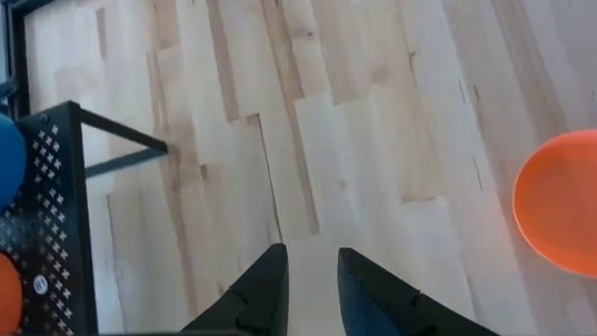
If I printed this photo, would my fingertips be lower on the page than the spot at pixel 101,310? no
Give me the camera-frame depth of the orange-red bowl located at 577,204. around 32.3 centimetres
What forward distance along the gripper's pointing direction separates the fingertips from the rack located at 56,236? around 17.7 centimetres
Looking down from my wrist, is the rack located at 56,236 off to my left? yes
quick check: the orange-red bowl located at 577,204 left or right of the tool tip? right
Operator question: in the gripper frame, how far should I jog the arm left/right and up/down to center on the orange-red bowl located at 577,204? right: 25.6 centimetres; down: 5.9 centimetres
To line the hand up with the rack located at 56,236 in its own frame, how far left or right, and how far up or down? left: 20.4 centimetres; down: 7.8 centimetres
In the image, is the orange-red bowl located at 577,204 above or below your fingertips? above
